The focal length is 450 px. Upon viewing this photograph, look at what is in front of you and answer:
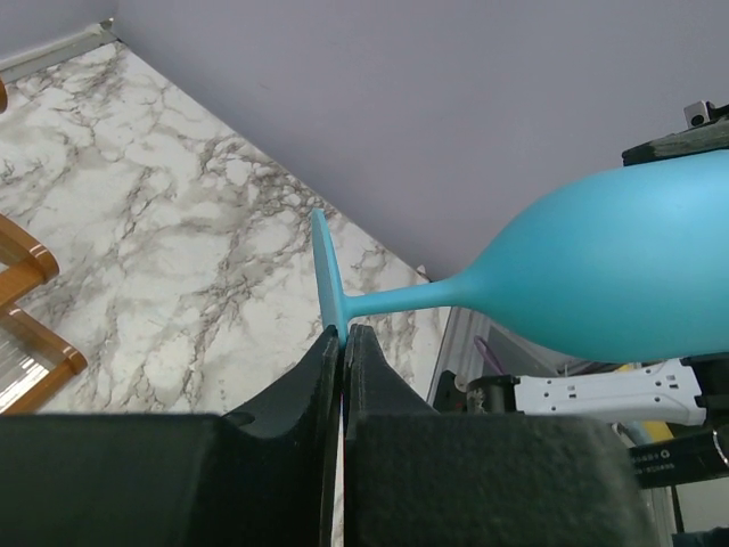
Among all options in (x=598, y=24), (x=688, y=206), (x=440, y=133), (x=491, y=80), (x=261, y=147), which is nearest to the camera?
(x=688, y=206)

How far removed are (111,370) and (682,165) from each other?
1.661ft

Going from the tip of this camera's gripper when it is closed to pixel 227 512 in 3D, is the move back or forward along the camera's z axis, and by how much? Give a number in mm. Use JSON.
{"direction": "back", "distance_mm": 114}

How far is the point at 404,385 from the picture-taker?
0.094 meters

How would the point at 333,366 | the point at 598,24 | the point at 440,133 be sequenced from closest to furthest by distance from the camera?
1. the point at 333,366
2. the point at 598,24
3. the point at 440,133

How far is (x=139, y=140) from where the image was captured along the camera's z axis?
623 mm

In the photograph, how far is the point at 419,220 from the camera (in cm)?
79.0

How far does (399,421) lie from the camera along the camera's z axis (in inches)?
1.33

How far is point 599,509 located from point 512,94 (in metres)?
0.659

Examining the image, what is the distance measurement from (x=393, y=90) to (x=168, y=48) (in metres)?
0.386

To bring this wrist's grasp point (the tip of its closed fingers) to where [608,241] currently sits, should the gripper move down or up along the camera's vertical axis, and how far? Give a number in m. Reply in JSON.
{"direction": "up", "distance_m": 0.032}

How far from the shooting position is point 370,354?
0.112 m

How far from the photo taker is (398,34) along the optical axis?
601mm

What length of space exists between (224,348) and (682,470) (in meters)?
0.715

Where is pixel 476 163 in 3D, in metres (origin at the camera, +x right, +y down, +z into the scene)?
(0.166, -0.178, 0.687)

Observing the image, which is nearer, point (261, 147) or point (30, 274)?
point (30, 274)

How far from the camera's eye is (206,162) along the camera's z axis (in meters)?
0.670

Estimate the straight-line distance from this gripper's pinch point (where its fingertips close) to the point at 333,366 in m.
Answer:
0.042

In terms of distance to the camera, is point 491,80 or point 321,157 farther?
point 321,157

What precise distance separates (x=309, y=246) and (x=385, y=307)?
0.548 m

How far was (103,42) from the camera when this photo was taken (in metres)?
0.678

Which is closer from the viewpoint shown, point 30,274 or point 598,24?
point 30,274

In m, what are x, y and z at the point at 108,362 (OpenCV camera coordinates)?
(-0.273, 0.087, 0.464)

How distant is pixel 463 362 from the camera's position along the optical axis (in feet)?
2.484

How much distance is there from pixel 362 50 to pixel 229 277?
36.9 centimetres

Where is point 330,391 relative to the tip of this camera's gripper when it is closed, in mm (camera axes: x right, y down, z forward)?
(0, 4, -59)

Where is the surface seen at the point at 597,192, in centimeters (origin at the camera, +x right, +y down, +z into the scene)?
(8.4, -3.2, 16.3)
